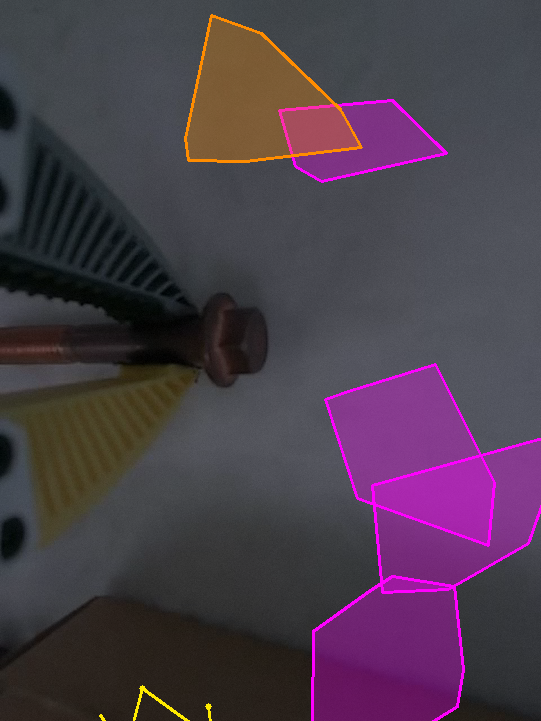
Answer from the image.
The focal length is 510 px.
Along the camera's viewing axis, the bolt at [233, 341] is 113 millimeters out.
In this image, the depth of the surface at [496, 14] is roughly 116 millimeters.
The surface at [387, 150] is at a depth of 122 millimeters.
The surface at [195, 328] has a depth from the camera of 116 millimeters.
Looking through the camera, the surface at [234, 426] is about 131 millimeters away.
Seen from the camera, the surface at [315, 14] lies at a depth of 125 millimeters.
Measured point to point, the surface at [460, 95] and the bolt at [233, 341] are 78 millimeters apart.
